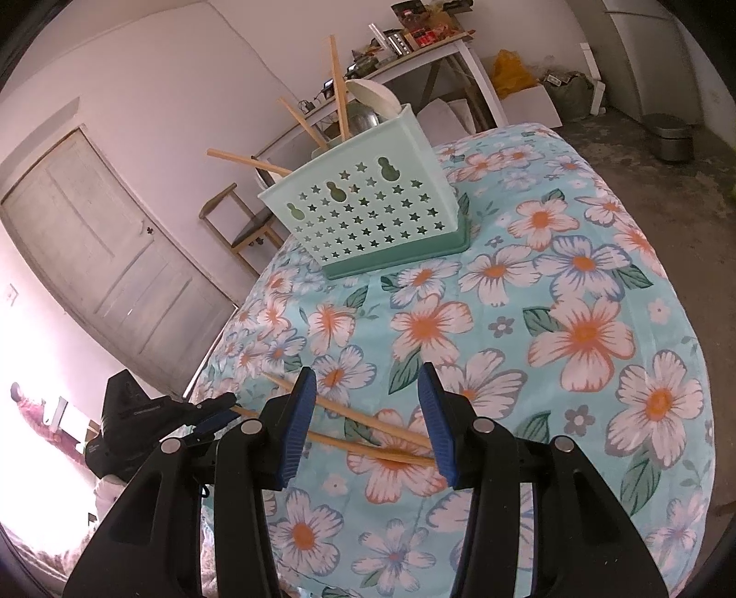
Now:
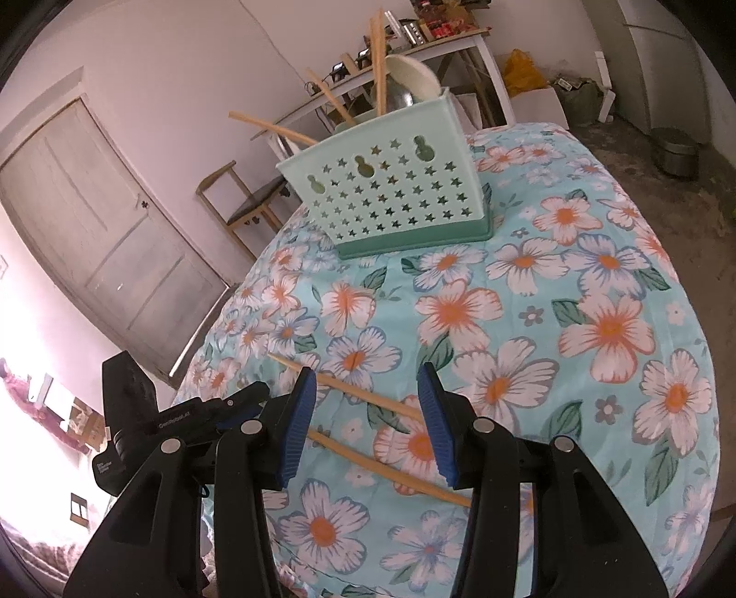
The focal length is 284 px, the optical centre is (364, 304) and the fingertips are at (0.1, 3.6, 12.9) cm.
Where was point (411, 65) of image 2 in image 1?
[370, 88]
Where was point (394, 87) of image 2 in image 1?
[361, 109]
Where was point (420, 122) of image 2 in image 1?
[381, 143]
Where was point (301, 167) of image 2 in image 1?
[280, 196]
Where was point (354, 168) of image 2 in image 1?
[328, 193]
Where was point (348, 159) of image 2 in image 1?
[321, 185]
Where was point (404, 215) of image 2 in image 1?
[380, 234]
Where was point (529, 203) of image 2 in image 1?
[505, 210]
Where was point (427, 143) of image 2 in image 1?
[390, 164]
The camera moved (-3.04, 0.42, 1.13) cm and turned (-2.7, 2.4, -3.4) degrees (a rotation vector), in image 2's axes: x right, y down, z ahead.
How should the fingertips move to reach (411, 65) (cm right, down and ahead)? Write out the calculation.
Same point in image 1: (370, 88)
Lens distortion: too large to triangulate
Depth ≈ 16.0 cm
Right of the camera ≈ 3.7 cm
Down from the camera ≈ -18.7 cm
Offset = (right, down, depth) - fingertips = (3.7, -18.7, 16.0) - (0.1, 3.6, 12.9) = (3.6, -22.3, 3.1) cm
Between the fingers? no
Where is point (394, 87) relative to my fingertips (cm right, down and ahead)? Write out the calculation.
Same point in image 1: (361, 109)
Lens distortion: too large to triangulate
Depth ≈ 20.7 cm
Right of the camera ≈ 2.8 cm
Down from the camera ≈ -20.3 cm
Offset = (right, down, depth) - fingertips = (2.8, -20.3, 20.7) - (0.1, 3.6, 12.9) = (2.7, -23.9, 7.8) cm
Between the fingers? no
